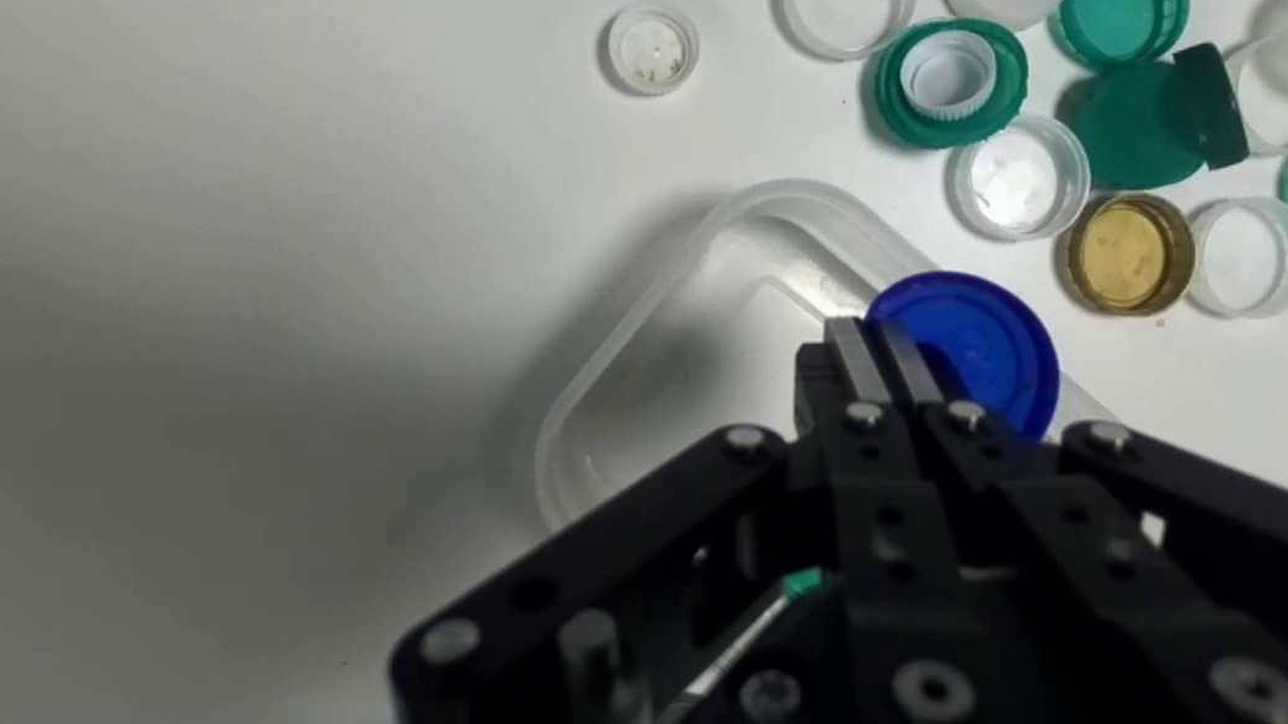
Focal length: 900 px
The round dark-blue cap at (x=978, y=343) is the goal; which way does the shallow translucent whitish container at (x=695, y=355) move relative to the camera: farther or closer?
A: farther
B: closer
B

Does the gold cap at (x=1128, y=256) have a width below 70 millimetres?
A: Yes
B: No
A

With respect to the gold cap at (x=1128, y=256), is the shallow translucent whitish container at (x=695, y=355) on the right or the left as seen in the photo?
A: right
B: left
B

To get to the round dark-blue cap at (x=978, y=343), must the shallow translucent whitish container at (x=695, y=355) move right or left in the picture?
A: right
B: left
A

